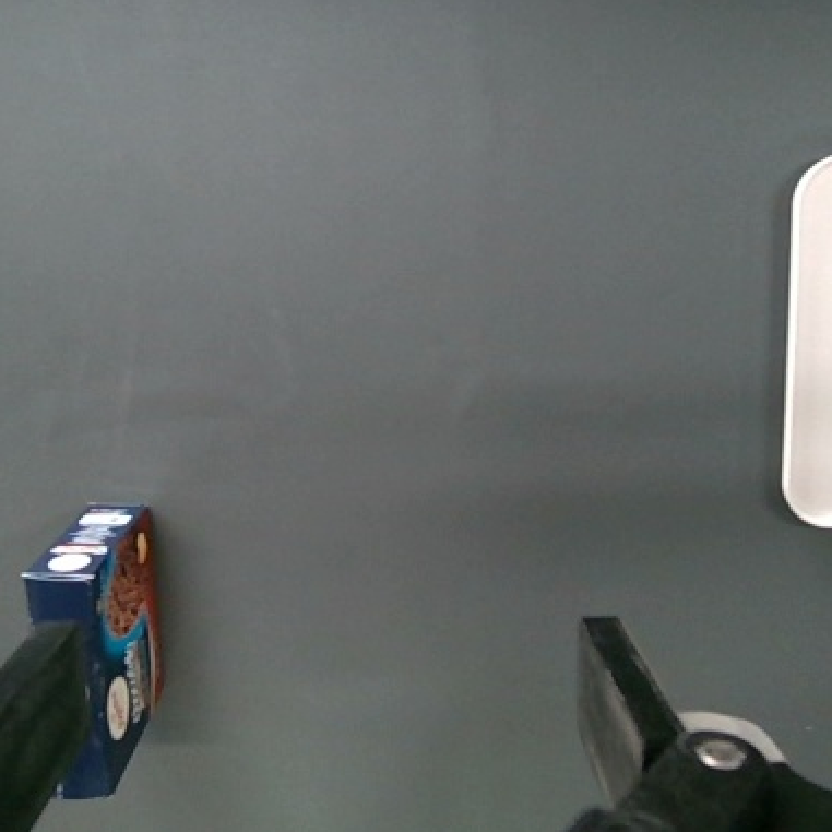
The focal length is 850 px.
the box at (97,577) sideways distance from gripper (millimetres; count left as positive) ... 166
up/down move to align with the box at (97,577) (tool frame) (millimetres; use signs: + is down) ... 149
